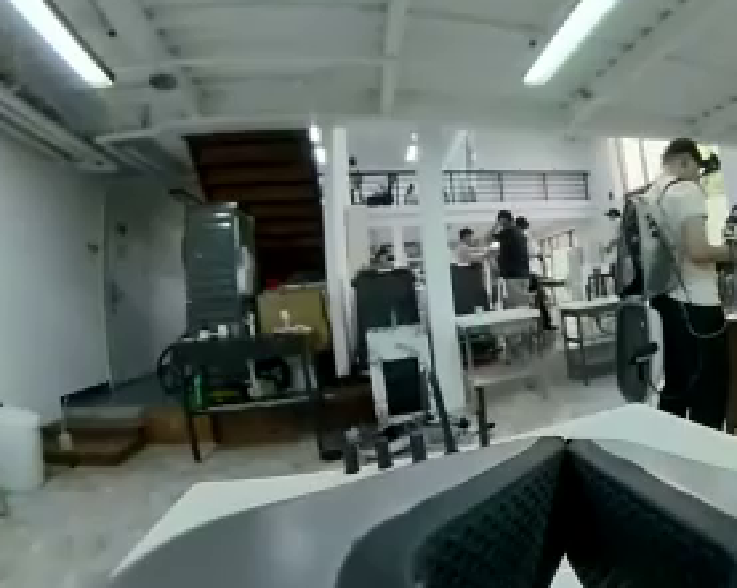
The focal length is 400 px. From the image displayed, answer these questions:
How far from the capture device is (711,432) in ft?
2.609

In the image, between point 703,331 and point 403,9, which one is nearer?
point 703,331

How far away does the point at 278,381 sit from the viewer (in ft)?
12.257

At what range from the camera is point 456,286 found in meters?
3.590

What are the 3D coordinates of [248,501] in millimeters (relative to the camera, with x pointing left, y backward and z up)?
(348, -1121, -545)

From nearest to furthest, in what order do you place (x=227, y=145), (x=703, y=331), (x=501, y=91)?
(x=703, y=331), (x=501, y=91), (x=227, y=145)

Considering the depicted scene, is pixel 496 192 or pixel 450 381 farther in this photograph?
pixel 496 192

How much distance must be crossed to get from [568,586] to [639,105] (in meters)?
4.359

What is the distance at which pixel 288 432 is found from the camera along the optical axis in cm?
349.2

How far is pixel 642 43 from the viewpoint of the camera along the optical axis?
2.088 meters

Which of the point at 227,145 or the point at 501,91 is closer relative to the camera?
the point at 501,91

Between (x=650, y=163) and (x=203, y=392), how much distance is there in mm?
5118

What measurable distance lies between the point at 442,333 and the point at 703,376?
226.7cm

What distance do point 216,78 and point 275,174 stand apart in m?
1.223

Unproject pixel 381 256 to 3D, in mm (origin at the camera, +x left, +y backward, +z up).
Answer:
(-171, -5781, 510)

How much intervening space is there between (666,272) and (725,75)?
2960mm

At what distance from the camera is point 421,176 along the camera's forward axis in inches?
133.94

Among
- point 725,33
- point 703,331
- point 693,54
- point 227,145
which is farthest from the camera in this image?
point 227,145

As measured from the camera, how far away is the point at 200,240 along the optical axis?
366.9 centimetres

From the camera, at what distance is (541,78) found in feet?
7.817

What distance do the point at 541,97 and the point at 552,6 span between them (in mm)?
1390

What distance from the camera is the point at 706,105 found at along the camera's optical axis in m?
2.933

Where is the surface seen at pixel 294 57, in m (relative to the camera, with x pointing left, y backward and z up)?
(0.582, -2.537, 1.488)
